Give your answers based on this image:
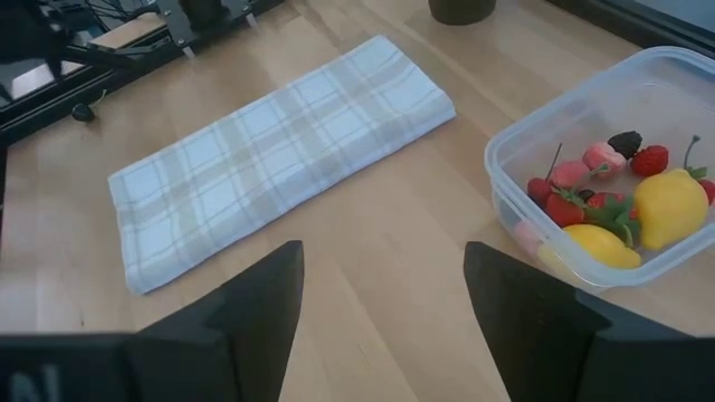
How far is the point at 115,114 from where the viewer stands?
0.521m

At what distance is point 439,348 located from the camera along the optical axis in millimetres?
266

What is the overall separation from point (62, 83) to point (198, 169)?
14.15 inches

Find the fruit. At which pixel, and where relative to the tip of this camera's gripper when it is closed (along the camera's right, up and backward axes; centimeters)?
(609, 201), offset (17.2, 1.8, -15.0)

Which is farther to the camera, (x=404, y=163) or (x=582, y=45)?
(x=582, y=45)

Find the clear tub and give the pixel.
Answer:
(525,146)

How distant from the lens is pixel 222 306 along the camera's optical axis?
2.51 inches

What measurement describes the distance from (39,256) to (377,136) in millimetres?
402

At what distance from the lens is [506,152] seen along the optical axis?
0.826ft

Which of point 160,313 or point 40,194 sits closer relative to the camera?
point 160,313

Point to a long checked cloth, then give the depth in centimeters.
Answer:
(280, 151), 38.0 centimeters

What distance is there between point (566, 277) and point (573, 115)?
120mm

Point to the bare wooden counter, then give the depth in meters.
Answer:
(369, 201), 0.347 meters

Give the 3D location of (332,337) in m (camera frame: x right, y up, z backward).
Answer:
(-0.020, -0.109, -0.287)

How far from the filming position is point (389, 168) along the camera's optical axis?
1.190 ft

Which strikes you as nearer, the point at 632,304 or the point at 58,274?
the point at 632,304

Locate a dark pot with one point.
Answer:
(460, 10)

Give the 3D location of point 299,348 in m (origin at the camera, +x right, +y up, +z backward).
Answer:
(-0.046, -0.119, -0.287)

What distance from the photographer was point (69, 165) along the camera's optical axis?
0.477 m

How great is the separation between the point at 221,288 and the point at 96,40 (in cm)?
80.1

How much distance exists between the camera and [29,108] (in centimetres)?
54.6

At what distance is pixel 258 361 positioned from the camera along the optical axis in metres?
0.066
